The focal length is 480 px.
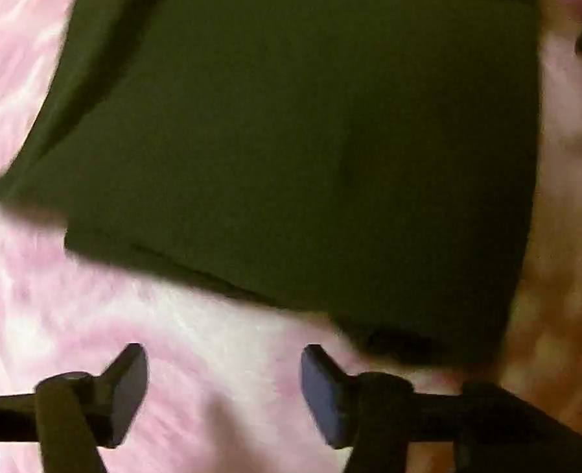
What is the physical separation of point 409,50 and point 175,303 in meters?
0.167

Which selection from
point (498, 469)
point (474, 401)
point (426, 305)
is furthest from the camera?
point (426, 305)

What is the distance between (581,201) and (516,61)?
7.7cm

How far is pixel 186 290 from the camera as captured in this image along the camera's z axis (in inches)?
8.91

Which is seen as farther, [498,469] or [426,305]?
[426,305]

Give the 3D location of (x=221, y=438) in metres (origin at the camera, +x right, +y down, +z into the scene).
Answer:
(-0.030, 0.090, 0.202)

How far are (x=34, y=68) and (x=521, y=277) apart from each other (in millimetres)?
334

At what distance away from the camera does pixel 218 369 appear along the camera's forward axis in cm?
21.2

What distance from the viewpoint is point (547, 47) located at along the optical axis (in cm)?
22.6

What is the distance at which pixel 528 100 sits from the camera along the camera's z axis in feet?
0.696

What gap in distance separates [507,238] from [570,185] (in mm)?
46

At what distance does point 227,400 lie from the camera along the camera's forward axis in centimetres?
20.6

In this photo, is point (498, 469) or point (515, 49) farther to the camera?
point (515, 49)

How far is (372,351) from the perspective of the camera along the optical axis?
19.8 cm

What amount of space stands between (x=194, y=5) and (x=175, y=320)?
178 millimetres

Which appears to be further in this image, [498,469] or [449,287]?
[449,287]

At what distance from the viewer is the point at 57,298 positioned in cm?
24.2

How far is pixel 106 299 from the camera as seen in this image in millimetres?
234

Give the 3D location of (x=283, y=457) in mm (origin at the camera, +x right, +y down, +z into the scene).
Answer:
(-1, 94, 193)

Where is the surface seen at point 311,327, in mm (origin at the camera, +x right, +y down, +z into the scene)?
(9, 39, 208)

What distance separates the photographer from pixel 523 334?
0.188 meters

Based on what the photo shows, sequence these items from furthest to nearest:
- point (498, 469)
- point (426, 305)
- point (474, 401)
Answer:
1. point (426, 305)
2. point (474, 401)
3. point (498, 469)

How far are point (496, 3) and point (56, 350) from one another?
0.304 m
